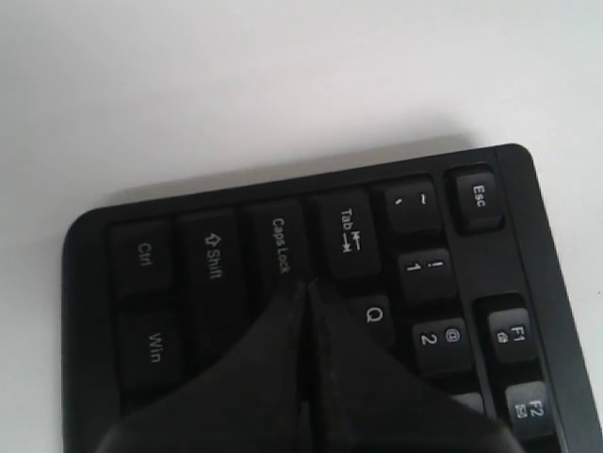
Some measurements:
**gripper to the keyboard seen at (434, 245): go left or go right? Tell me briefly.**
Right, that's it.

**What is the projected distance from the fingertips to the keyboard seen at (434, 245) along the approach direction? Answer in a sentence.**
The keyboard seen at (434, 245) is 1.9cm ahead.

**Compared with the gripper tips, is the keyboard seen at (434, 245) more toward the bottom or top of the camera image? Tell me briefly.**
The keyboard seen at (434, 245) is nearer the top of the camera image than the gripper tips.

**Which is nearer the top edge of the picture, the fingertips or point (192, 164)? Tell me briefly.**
Point (192, 164) is nearer the top of the picture than the fingertips.

